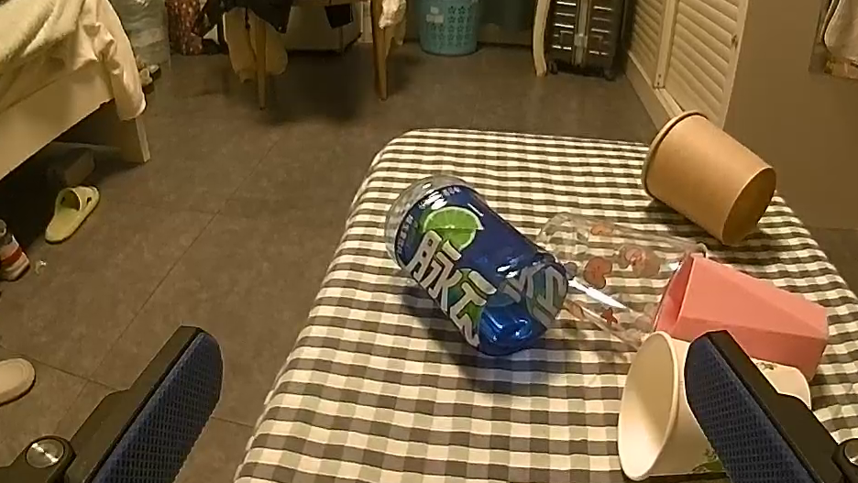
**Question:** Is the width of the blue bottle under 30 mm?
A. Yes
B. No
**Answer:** B

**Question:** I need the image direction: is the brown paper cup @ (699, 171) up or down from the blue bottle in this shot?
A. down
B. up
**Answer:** B

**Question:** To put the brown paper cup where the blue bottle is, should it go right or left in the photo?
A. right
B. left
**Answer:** B

